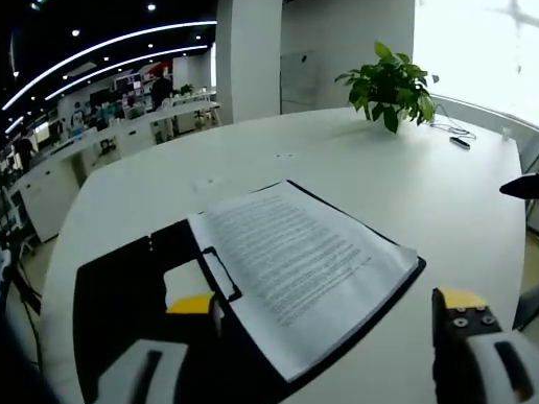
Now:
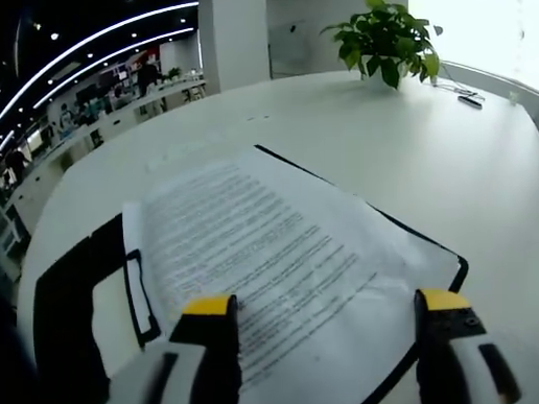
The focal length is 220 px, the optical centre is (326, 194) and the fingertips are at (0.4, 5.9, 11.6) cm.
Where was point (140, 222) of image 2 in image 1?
[210, 228]
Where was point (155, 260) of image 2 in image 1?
[232, 253]
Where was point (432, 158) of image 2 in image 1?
[424, 192]
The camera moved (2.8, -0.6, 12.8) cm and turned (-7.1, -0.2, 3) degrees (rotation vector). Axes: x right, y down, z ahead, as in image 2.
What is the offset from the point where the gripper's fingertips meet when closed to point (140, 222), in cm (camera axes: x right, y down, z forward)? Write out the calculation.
Same point in image 1: (210, 228)
Lens distortion: too large to triangulate
Depth by eye ≈ 17.3 cm
Right of the camera ≈ -20.0 cm
Down from the camera ≈ 3.1 cm
Offset = (right, down, depth) − fingertips = (-20.0, 3.1, 17.3) − (0.4, 5.9, 11.6) = (-20.4, -2.8, 5.7) cm
Between the fingers? no
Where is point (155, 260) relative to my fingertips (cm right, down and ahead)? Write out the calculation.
Same point in image 1: (232, 253)
Lens distortion: too large to triangulate
Depth by eye ≈ 13.9 cm
Right of the camera ≈ -14.6 cm
Down from the camera ≈ 5.6 cm
Offset = (right, down, depth) − fingertips = (-14.6, 5.6, 13.9) − (0.4, 5.9, 11.6) = (-15.0, -0.3, 2.3) cm
Between the fingers? no
